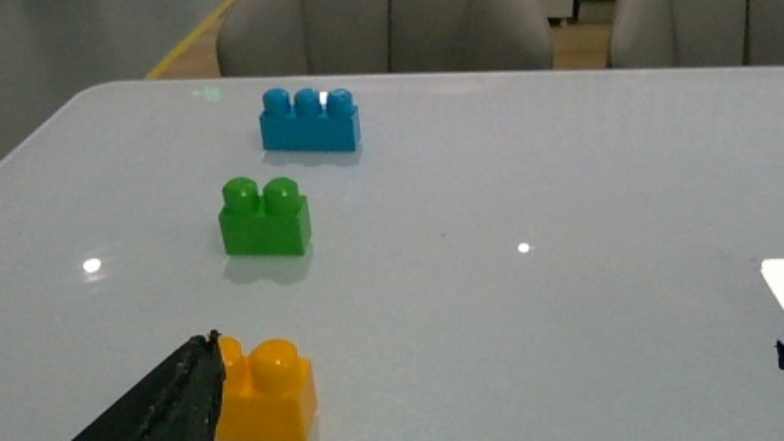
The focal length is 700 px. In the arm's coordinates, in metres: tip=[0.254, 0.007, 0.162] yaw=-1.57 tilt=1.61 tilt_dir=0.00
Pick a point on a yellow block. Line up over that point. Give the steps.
Yellow block: pixel (270, 391)
Spot straight below the gripper: below the image
Gap right in the image ≈ -0.085 m
Gap up in the image ≈ 0.198 m
Image right, in the arm's axes = (cos(yaw), sin(yaw)) = (cos(-1.57), sin(-1.57)) = (0.001, -1.000)
Image up, in the arm's axes = (-sin(yaw), cos(yaw)) = (1.000, 0.001)
Move = gap right × image right + gap up × image up = -0.085 × (0.001, -1.000) + 0.198 × (1.000, 0.001) = (0.198, 0.085) m
Goal = tip + move = (0.254, 0.007) + (0.198, 0.085) = (0.452, 0.092) m
Distance to move = √(0.198² + 0.085²) = 0.215 m
Lined up to begin with (within 0.02 m)? 0.215 ≥ 0.02, so no
